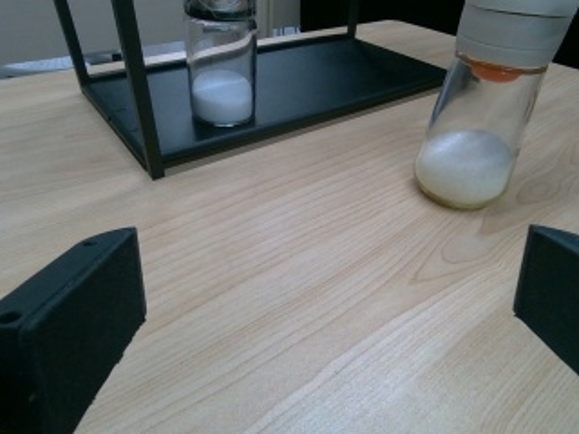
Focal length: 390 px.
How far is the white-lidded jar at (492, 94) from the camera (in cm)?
24.9
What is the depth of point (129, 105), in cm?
38.7
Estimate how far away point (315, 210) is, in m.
0.280
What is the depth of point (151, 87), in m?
0.422
